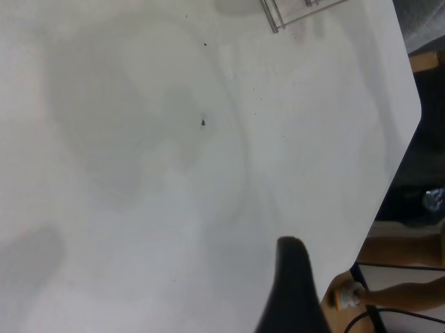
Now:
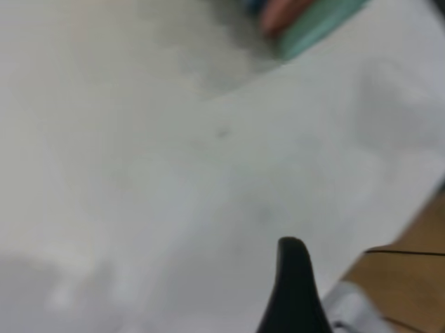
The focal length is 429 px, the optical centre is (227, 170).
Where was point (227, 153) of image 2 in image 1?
[201, 156]
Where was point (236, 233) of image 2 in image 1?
[210, 281]
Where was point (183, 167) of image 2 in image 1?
[142, 180]
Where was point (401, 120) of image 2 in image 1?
[360, 119]
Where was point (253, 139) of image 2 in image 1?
[232, 134]
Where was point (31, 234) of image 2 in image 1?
out of view
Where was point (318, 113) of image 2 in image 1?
[296, 104]
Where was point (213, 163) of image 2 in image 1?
[184, 172]
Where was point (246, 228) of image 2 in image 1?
[222, 271]
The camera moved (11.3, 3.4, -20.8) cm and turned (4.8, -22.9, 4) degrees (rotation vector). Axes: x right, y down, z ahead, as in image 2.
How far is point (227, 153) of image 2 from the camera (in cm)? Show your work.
In image 1: (201, 156)
Lens distortion: small
Without the rotation = (201, 156) rotated by (-4.8, 22.9, -4) degrees = (379, 188)
Shift in x = 379 - 227 = 152 px
Pixels from centre = 379 - 227 = 152 px
Depth = (focal length · move right - pixels from centre · move ahead) / shift = (429 · 11.3 - 152 · (-20.8)) / 152 = (4847.7 - (-3161.6)) / 152 = 8009.3 / 152 = 52.7 cm
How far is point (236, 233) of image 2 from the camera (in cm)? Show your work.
In image 1: (210, 281)
Lens distortion: small
Without the rotation = (210, 281) rotated by (-4.8, 22.9, -4) degrees = (401, 325)
Shift in x = 401 - 236 = 165 px
Pixels from centre = 401 - 227 = 174 px
Depth = (focal length · move right - pixels from centre · move ahead) / shift = (429 · 11.3 - 174 · (-20.8)) / 165 = (4847.7 - (-3619.2)) / 165 = 8466.9 / 165 = 51.3 cm
